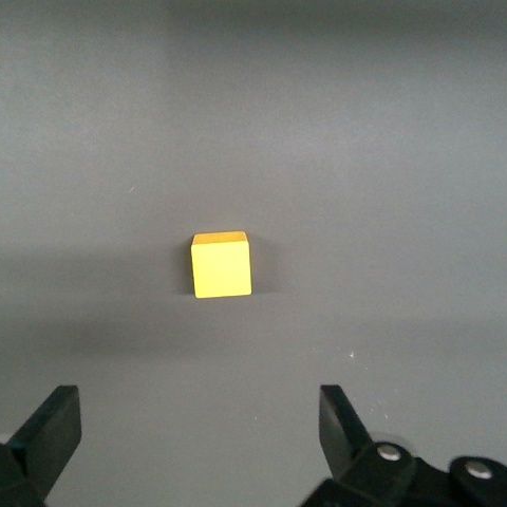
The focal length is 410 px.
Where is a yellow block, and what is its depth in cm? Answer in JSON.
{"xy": [221, 256], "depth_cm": 36.1}
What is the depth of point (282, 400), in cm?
44.8
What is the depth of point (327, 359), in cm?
43.7
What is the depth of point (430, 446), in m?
0.464
